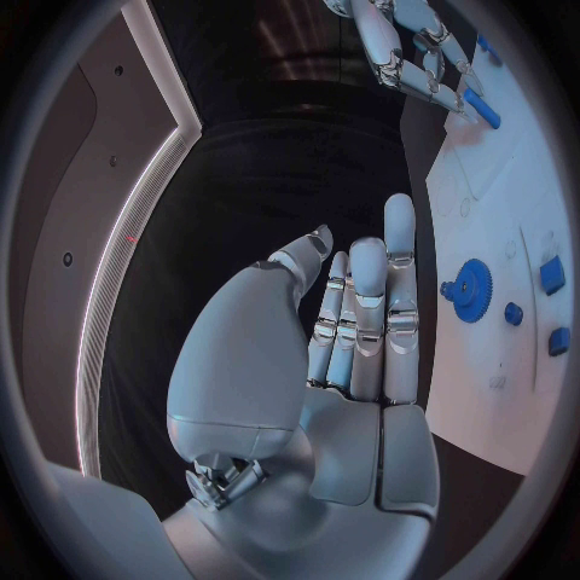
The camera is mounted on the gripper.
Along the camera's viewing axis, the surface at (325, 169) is sixty-nine centimetres out.
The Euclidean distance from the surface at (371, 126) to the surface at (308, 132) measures thirty-seven centimetres.
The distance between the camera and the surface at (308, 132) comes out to seventy-eight centimetres.
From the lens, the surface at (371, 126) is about seventy-one centimetres away.
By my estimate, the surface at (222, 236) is seventy-five centimetres from the camera.
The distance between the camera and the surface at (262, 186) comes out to seventy-six centimetres.
